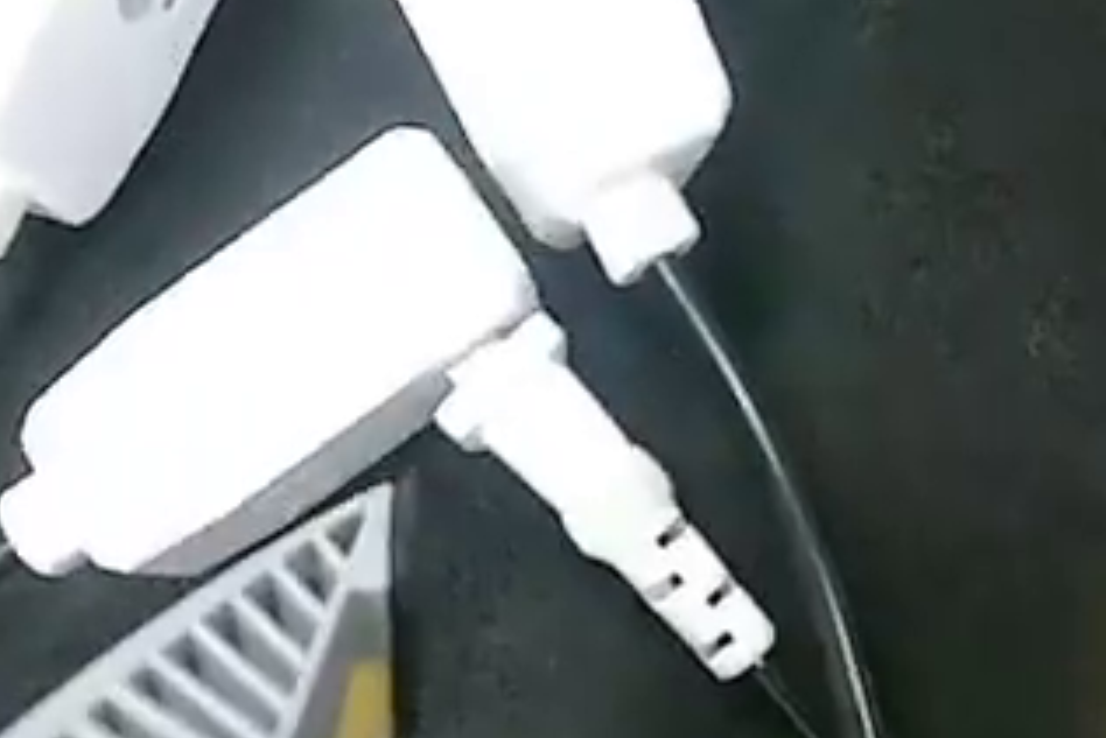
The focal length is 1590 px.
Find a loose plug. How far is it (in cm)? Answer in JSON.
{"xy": [610, 491], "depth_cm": 15.1}
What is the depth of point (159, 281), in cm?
18.0
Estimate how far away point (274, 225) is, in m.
0.152
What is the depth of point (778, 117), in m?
0.175
